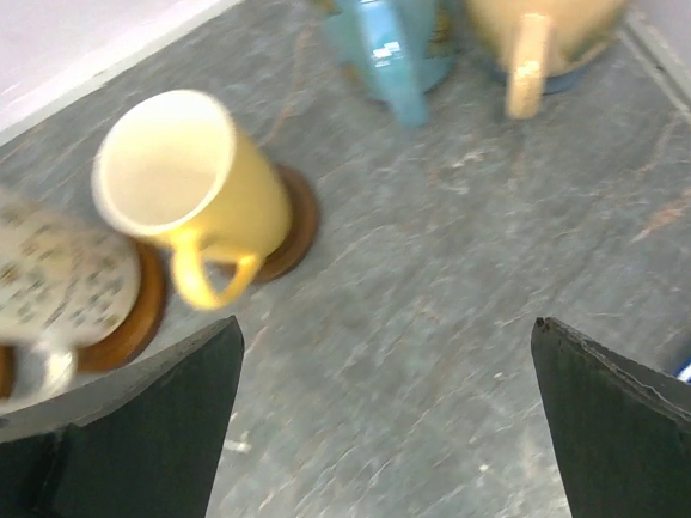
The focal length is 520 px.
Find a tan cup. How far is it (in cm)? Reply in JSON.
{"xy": [543, 22], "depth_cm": 26.6}
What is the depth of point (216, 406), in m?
0.128
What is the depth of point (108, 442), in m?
0.080
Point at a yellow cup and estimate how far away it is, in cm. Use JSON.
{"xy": [187, 184], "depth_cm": 28.4}
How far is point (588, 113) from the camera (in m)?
0.336
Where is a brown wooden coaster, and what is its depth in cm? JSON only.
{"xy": [282, 261], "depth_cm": 35.0}
